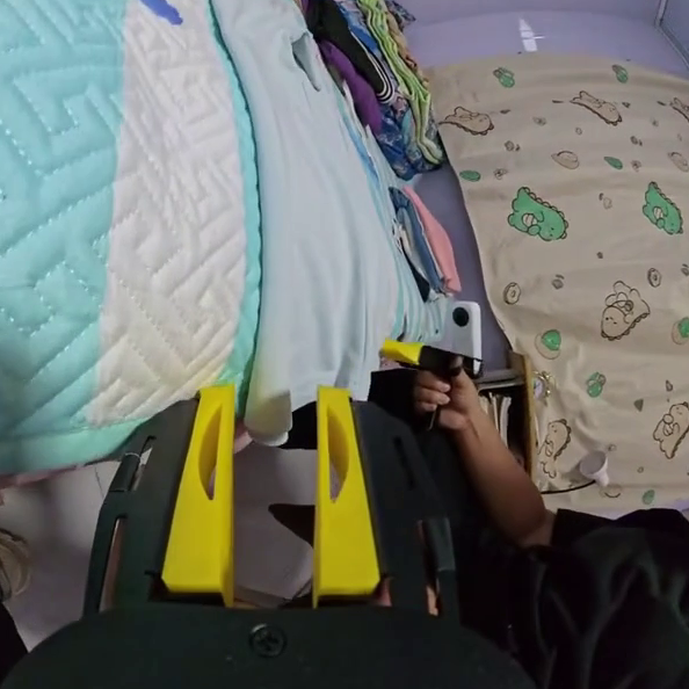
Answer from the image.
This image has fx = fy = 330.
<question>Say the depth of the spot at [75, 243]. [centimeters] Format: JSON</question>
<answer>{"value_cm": 8.0}</answer>
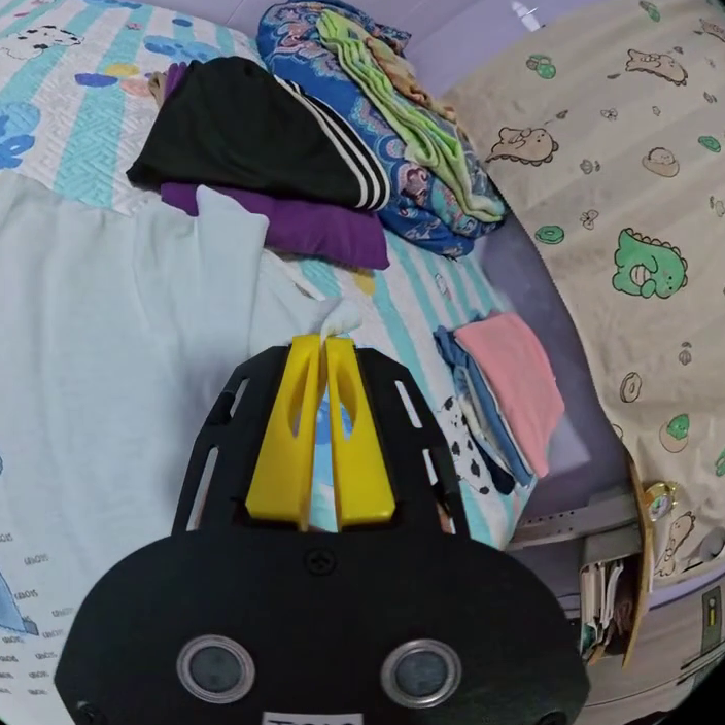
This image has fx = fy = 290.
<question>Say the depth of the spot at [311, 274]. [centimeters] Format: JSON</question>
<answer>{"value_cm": 40.9}</answer>
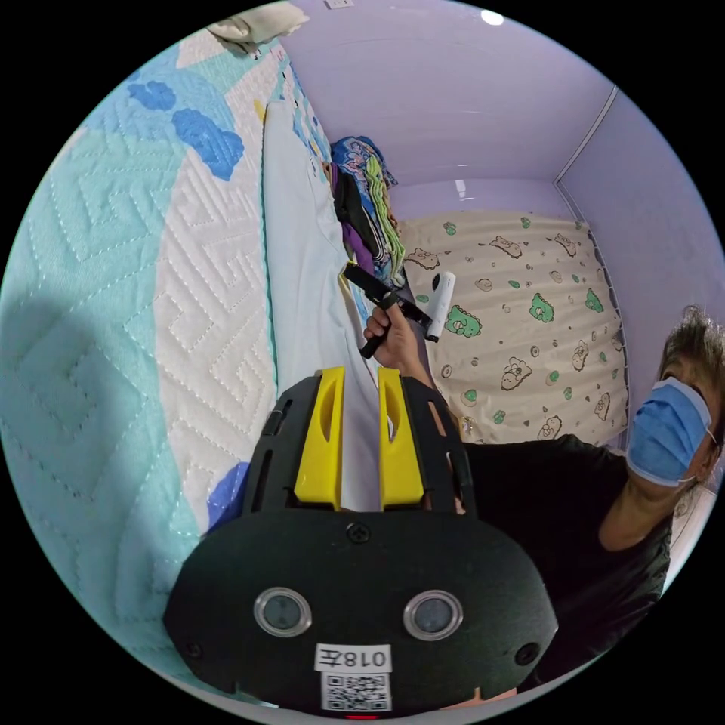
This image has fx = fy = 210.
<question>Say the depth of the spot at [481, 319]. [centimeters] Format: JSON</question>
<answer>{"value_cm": 142.0}</answer>
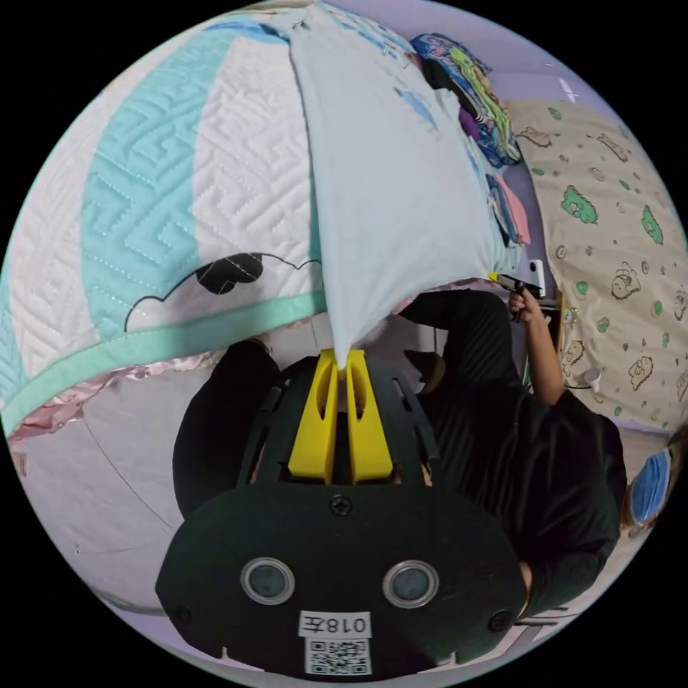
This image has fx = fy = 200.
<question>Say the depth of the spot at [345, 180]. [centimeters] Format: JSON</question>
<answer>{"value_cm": 15.4}</answer>
